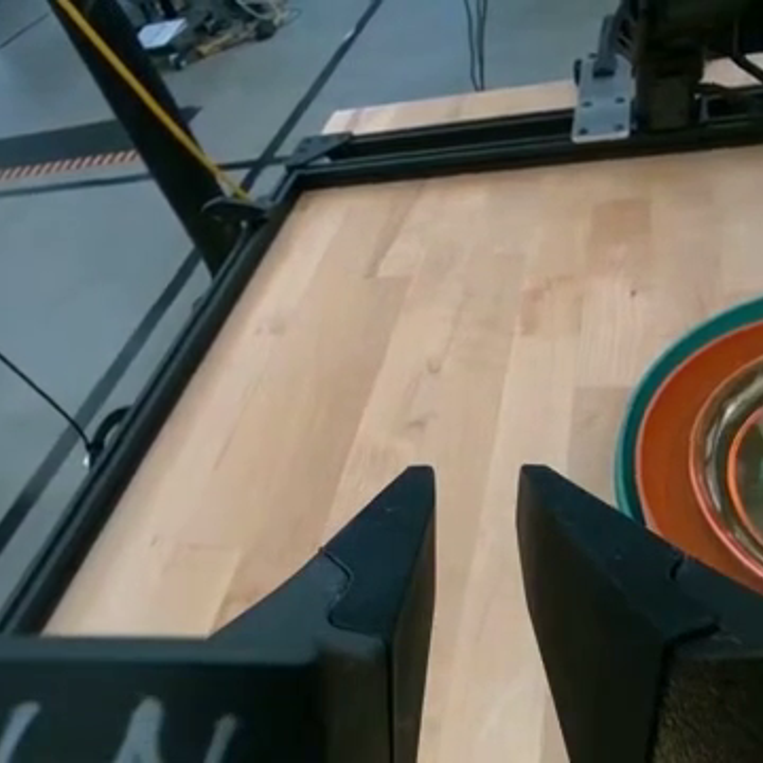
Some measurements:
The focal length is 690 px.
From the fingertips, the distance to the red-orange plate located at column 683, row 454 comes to 0.263 m.
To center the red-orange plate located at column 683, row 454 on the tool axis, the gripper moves 0.124 m right and 0.091 m down.
